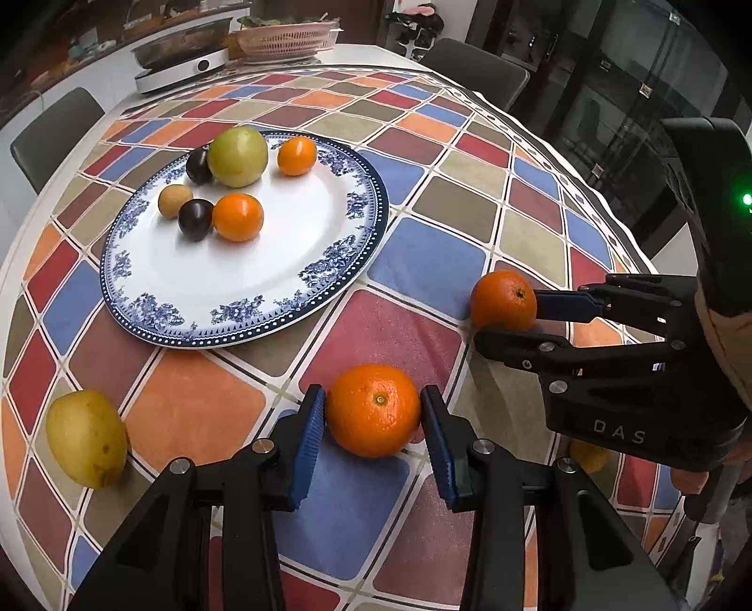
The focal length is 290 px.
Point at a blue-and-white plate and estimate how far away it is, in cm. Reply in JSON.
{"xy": [292, 262], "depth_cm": 16.2}
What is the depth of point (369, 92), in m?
0.344
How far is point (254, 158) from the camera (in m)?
0.171
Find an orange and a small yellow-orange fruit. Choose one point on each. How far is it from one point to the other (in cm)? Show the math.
Orange: pixel (373, 409), depth ≈ 10.2 cm
Small yellow-orange fruit: pixel (587, 456), depth ≈ 11.5 cm
Gap in the image plane ≈ 12.7 cm
Depth gap = 11.5 - 10.2 = 1.3 cm
Distance = sqrt(gap in the image plane^2 + depth gap^2) = sqrt(12.7^2 + 1.3^2) = 12.8 cm
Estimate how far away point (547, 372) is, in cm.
10.2
